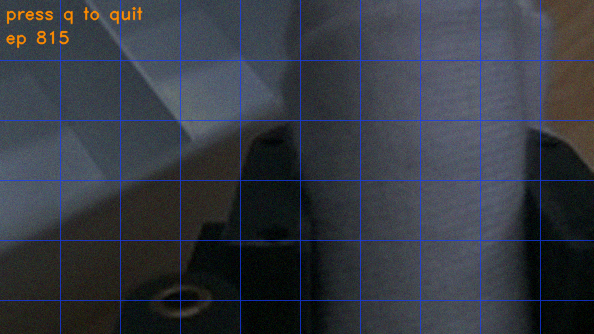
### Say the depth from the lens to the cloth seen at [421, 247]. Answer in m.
0.089

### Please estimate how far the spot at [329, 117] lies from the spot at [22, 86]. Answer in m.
0.212

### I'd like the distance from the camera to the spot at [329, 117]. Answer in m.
0.093

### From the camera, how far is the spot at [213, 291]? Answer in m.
0.079

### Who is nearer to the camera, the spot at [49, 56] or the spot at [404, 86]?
spot at [404, 86]

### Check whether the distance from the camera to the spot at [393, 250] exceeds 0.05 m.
Yes

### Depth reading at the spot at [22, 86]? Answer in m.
0.276

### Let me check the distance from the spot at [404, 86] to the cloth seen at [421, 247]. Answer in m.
0.020

